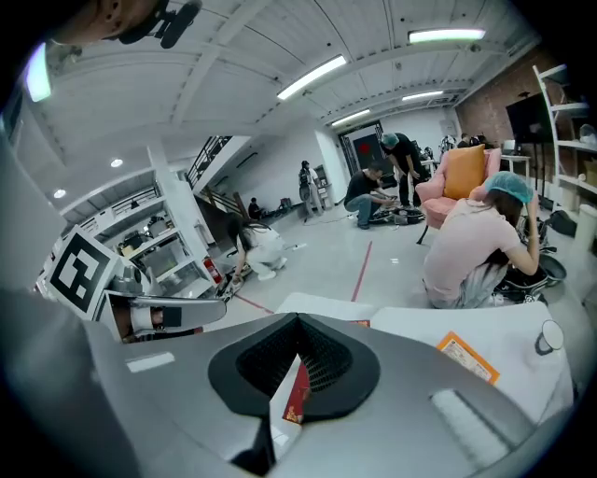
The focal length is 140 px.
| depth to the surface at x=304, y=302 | 0.5 m |
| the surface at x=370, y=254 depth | 1.4 m |
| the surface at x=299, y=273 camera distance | 1.5 m |
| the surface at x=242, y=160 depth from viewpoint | 4.7 m |
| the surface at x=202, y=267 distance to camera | 1.6 m |
